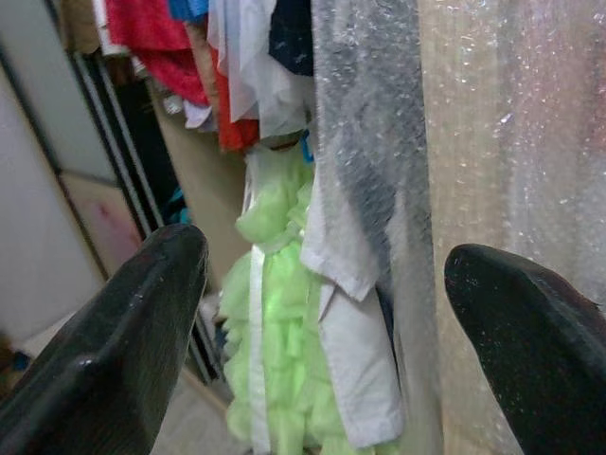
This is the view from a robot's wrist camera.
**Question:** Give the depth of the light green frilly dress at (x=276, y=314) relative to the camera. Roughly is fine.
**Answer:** 0.69 m

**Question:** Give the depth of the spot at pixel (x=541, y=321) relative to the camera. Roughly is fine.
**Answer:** 0.07 m

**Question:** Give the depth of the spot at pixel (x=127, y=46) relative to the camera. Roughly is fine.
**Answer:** 0.62 m

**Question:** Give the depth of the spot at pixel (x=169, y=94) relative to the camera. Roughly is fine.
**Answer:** 0.69 m

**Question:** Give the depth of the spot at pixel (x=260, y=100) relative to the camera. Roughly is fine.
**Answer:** 0.50 m

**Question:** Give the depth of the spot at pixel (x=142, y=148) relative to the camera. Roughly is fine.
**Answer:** 0.89 m

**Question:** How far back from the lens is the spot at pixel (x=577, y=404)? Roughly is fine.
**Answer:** 0.06 m

